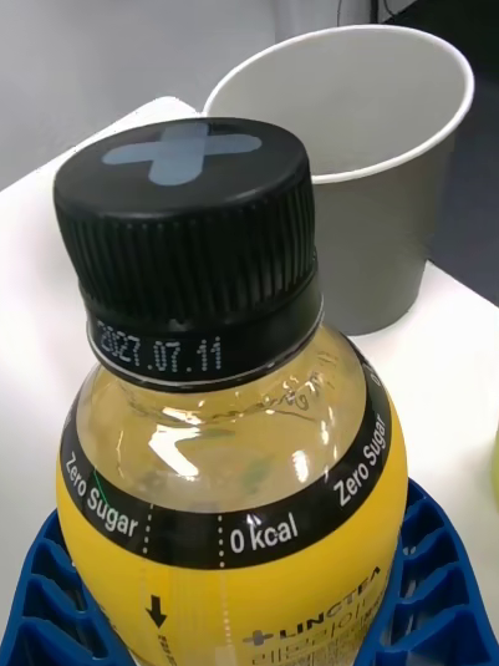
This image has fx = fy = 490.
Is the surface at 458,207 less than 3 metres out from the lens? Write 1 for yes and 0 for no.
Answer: 1
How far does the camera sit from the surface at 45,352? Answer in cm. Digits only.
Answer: 59.6
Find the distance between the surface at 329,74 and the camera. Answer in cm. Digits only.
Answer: 45.2
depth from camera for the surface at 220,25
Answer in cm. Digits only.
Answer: 170.5
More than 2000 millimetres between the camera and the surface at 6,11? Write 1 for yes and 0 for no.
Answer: 0
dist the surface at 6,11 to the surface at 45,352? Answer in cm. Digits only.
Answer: 123.7
